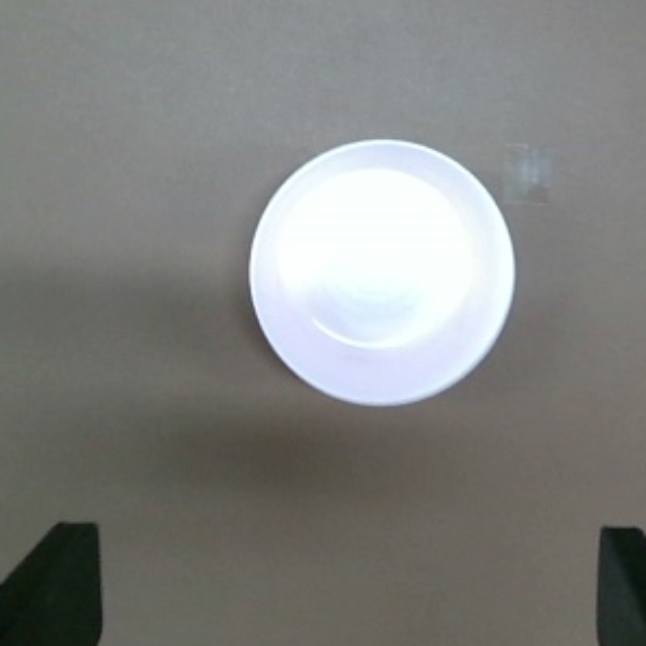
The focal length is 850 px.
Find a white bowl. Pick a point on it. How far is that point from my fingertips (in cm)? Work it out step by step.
Where the fingertips would meet: at (353, 543), depth: about 16.4 cm
White bowl: at (383, 262), depth: about 42.4 cm
Ahead = object depth - fingertip depth = 42.4 - 16.4 = 26.0 cm
Right of the fingertips: about -0.1 cm
Down from the fingertips: about -4.2 cm
Total distance = sqrt(ahead^2 + right^2 + down^2) = sqrt(26.0^2 + (-0.1)^2 + (-4.2)^2) = 26.3 cm
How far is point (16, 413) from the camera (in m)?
0.406
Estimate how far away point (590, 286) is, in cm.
44.0
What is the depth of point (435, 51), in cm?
42.1
